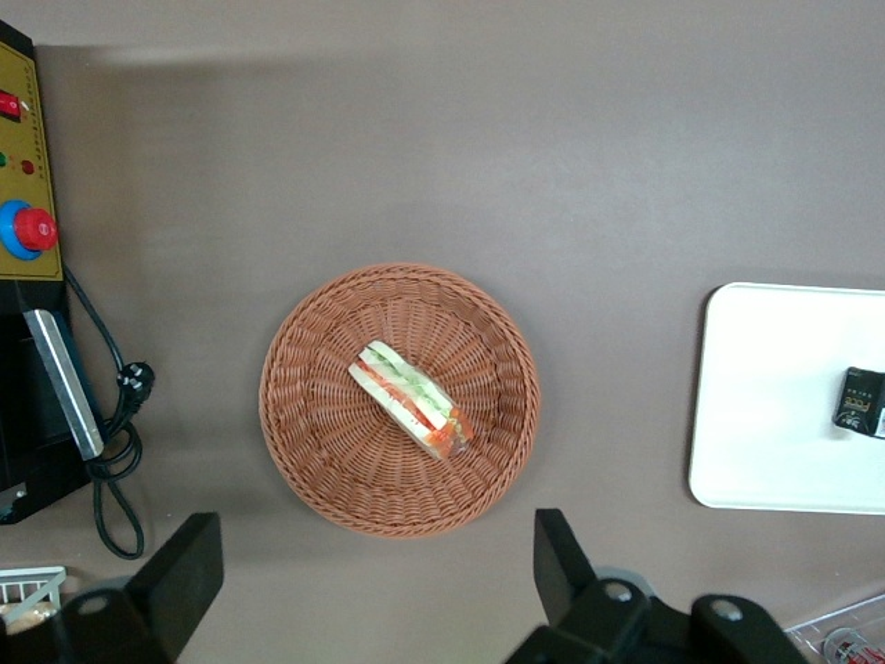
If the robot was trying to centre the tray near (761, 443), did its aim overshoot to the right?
no
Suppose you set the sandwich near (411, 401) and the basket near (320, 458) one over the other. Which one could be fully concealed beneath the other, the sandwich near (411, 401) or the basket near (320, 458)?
the sandwich
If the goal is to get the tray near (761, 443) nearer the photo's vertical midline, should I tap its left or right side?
right
